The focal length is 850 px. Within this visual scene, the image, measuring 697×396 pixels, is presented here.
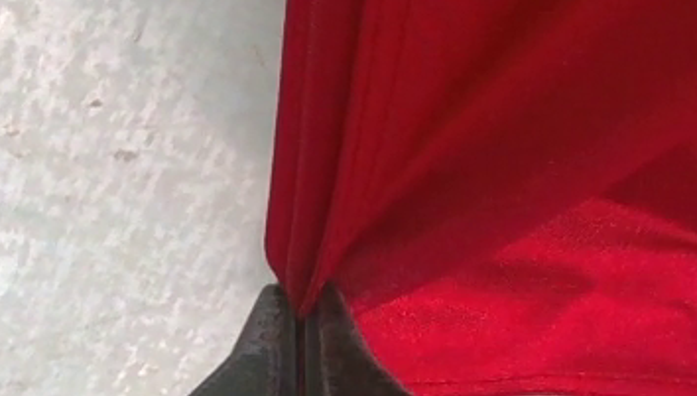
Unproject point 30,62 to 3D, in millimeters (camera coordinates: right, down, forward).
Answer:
(-54, -23, 142)

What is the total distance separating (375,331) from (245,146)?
53 mm

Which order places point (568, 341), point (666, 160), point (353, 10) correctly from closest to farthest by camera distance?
point (353, 10) → point (666, 160) → point (568, 341)

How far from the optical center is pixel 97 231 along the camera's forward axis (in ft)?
0.538

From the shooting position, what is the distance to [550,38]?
14.7 cm

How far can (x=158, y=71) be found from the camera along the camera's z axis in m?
0.145

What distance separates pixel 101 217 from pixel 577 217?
0.094 m

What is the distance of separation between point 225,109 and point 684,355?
0.386 ft

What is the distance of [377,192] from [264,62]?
1.28 inches

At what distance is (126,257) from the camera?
168 millimetres

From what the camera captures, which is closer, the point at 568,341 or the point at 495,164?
the point at 495,164

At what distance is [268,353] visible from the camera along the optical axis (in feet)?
0.353

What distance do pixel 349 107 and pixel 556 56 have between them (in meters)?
0.037

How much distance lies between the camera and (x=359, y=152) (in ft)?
0.502

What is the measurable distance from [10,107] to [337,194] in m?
0.060

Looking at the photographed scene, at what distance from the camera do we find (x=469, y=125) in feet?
0.506

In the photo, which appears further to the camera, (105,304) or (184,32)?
(105,304)

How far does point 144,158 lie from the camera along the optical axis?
155 millimetres

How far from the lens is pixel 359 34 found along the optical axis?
142 mm

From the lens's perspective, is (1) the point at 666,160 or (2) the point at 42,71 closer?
(2) the point at 42,71

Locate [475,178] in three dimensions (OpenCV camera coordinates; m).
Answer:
(0.023, -0.004, 0.159)

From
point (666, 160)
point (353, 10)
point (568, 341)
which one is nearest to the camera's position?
point (353, 10)

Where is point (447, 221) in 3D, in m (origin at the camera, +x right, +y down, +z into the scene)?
(0.019, 0.005, 0.164)
